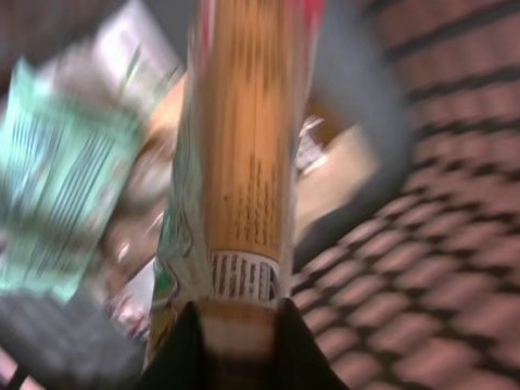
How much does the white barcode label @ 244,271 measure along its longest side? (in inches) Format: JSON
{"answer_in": 0.5}
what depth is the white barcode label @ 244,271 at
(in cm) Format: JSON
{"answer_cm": 7.1}
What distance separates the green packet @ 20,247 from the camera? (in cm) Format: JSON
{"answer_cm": 21.9}
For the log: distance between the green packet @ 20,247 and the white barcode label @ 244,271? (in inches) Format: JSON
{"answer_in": 7.9}
